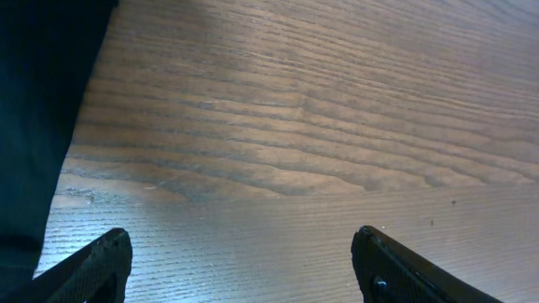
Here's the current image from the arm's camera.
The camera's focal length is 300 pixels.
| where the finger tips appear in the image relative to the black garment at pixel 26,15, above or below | below |
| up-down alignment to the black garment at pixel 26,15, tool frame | 0.059 m up |
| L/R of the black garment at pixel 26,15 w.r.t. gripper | left |
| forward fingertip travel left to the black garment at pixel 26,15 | 0.108 m |
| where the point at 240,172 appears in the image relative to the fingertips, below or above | above |
